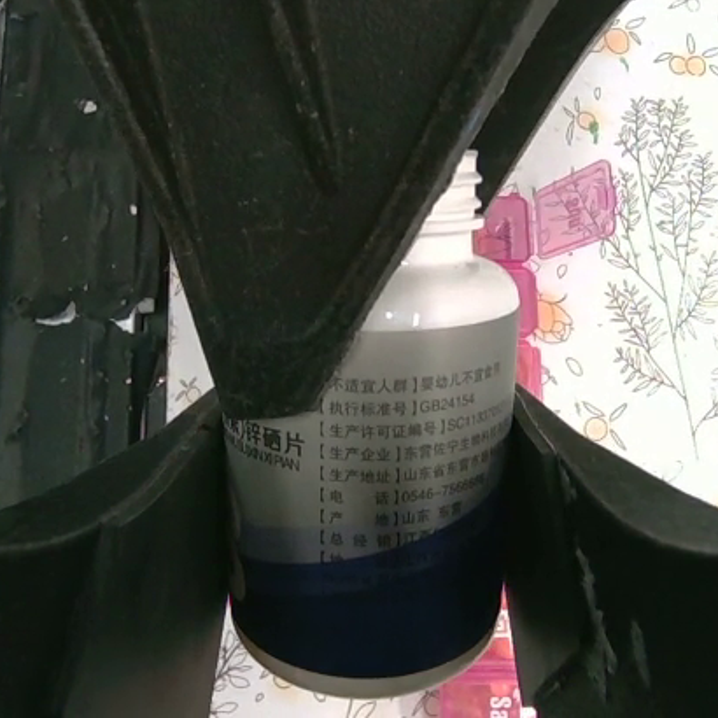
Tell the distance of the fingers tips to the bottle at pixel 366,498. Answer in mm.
51 mm
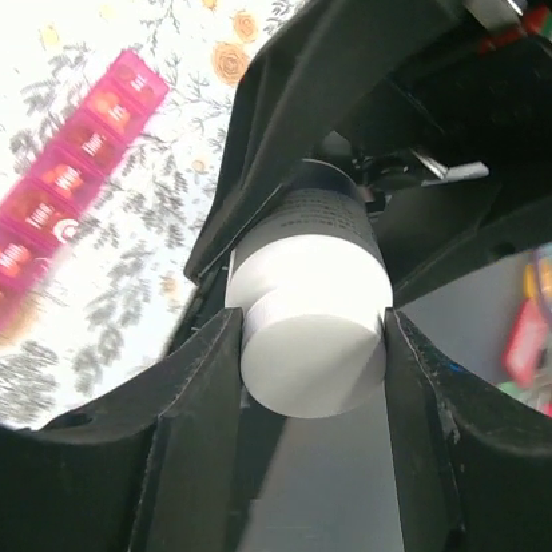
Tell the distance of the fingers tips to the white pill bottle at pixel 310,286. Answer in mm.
20 mm
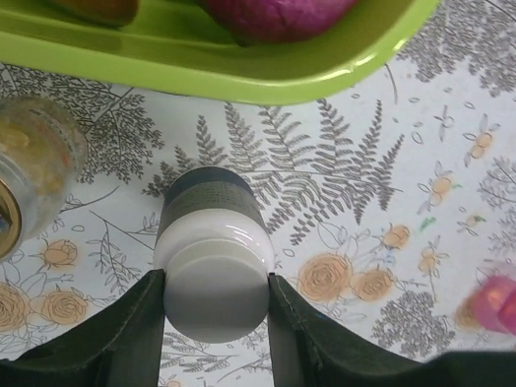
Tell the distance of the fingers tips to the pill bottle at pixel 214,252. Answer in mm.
22 mm
